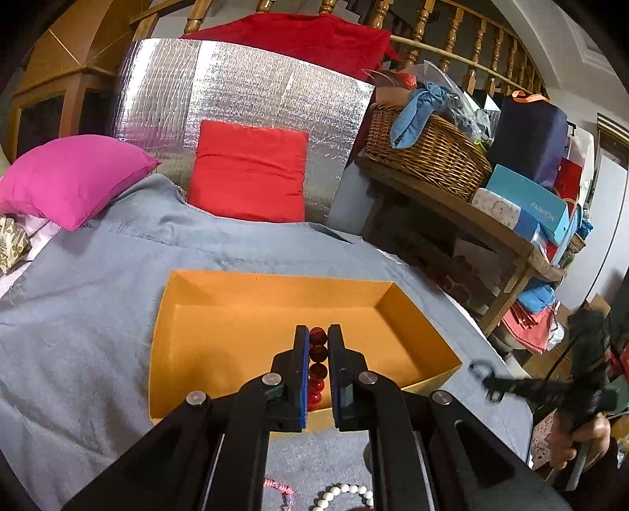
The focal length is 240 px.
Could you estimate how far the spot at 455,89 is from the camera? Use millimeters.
485 millimeters.
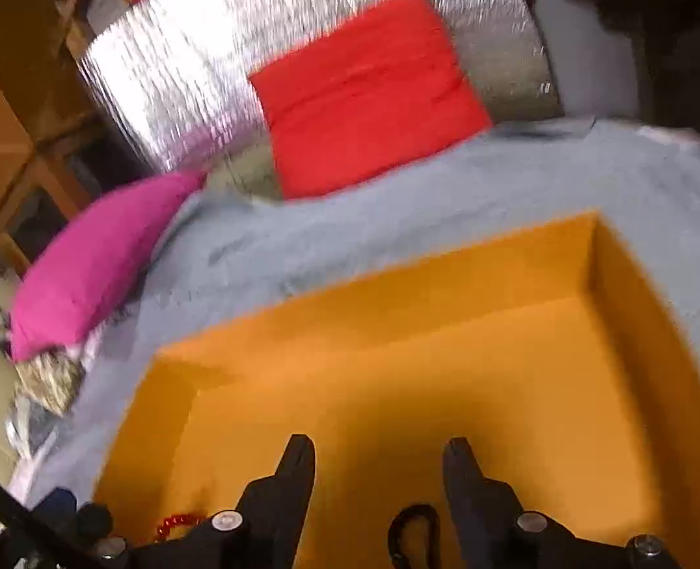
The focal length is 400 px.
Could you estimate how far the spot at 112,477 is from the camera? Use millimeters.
242 millimeters.
